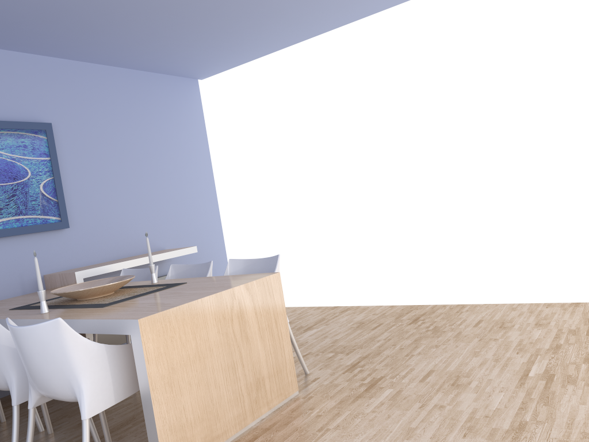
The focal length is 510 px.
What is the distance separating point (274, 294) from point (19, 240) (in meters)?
2.41

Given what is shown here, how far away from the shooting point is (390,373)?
3061 millimetres

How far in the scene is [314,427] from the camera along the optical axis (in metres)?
2.49

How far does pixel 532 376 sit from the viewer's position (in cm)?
268

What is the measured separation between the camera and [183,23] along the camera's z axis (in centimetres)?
418

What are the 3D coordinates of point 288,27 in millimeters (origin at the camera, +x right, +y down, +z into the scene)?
(-55, -1769, 4676)

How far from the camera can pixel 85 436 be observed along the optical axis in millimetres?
2049

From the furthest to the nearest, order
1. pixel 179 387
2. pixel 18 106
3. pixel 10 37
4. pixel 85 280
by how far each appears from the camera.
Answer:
pixel 85 280 > pixel 18 106 > pixel 10 37 > pixel 179 387

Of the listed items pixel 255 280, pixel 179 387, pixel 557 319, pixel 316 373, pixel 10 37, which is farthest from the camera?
pixel 10 37

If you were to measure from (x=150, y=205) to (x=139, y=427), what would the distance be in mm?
2734

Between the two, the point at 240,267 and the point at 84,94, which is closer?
the point at 240,267

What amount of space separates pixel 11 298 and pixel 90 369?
2.25 meters

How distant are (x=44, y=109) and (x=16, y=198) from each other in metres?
0.85

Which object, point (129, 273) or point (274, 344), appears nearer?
point (274, 344)

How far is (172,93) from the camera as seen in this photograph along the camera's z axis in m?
5.57

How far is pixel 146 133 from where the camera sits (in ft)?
17.1

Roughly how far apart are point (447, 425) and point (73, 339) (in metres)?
1.66

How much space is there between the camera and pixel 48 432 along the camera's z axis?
295 cm

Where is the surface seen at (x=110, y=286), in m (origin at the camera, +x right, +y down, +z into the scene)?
(-1.08, 0.38, 2.99)

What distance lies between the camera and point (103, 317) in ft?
7.57

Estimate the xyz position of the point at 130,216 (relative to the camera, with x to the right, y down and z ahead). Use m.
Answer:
(-1.59, -0.05, 4.95)

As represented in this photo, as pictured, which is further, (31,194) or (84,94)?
(84,94)

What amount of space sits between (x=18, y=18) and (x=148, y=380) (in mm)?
2895
